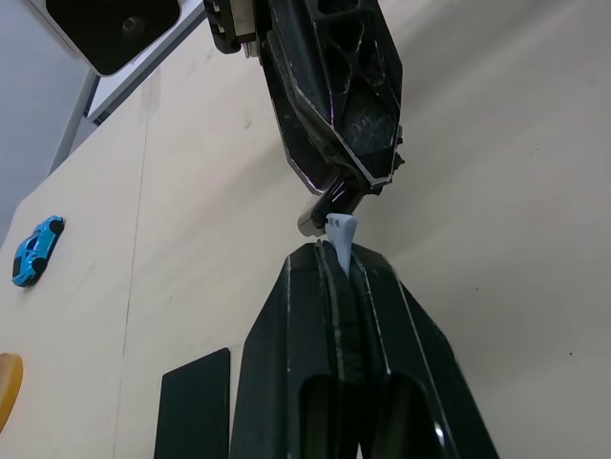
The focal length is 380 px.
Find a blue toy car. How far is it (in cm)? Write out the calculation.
Position in the image: (32, 253)
Edges: (19, 285), (50, 217)
Size in the image = √((50 − 19)² + (285 − 217)²) = 75 px
Actual size ≈ 9.3 cm
Depth = focal length × actual size / size in the image = 380 × 9.3 / 75 = 47.1 cm
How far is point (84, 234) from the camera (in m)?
0.443
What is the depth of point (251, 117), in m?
0.328
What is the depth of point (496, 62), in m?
0.193
